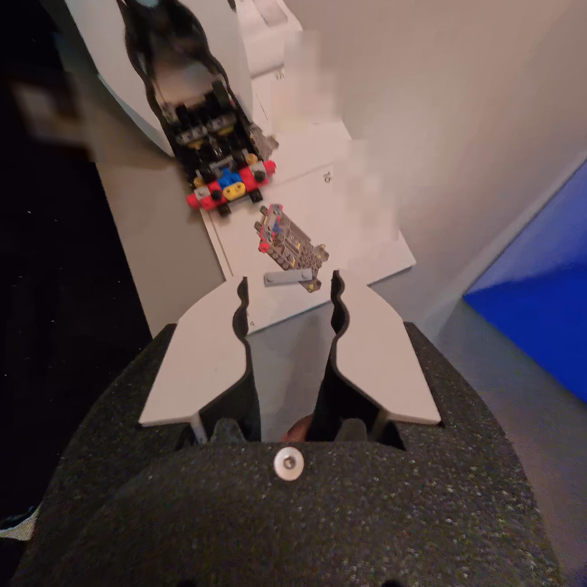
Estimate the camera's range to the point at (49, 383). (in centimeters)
19.1
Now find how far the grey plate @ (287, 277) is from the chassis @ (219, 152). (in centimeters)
10.3
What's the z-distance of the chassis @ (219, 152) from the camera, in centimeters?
17.8
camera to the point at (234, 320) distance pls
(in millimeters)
94
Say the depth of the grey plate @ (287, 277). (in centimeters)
17.2
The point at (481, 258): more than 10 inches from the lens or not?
Nope
